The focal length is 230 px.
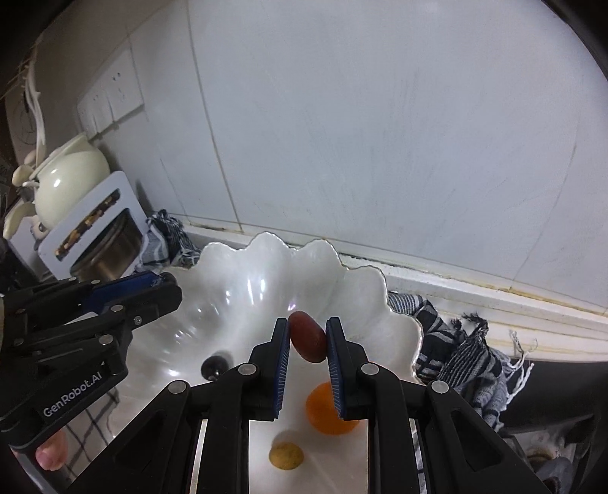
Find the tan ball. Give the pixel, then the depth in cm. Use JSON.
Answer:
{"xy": [285, 455], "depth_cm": 13.5}

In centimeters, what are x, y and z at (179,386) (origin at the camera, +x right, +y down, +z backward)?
(-4.4, 4.3, -6.4)

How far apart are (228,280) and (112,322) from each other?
17.1cm

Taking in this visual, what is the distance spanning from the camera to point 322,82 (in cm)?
13.5

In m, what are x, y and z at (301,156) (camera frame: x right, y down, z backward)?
(-0.005, -0.091, -0.190)

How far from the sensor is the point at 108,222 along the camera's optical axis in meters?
0.247

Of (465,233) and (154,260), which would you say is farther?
(154,260)

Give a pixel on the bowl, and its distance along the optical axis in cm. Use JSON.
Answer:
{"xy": [236, 266], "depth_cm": 24.7}

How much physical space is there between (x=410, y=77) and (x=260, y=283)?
0.236 metres

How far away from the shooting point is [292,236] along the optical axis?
0.883 ft

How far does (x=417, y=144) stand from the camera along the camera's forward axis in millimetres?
145

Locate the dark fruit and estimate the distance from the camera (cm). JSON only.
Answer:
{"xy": [213, 365], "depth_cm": 19.0}

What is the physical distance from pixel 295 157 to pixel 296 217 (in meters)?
0.069

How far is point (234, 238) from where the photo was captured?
29.4cm

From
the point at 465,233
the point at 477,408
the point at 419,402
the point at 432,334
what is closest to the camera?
the point at 419,402

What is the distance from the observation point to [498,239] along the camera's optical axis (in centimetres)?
16.4

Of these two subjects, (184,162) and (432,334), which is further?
(184,162)

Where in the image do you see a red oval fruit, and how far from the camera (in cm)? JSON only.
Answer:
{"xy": [309, 336], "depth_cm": 11.4}

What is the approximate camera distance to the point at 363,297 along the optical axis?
0.210 metres

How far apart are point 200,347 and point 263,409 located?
0.192 meters

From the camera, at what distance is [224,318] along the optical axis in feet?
0.792
